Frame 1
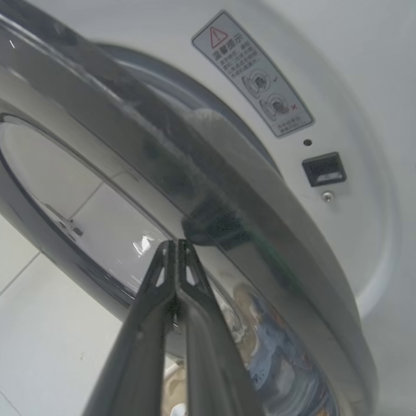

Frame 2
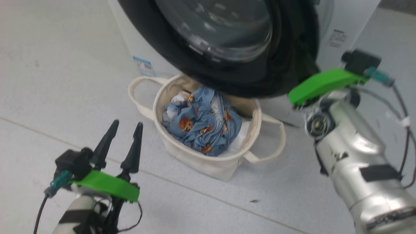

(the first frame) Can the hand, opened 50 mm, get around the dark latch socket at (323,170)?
yes
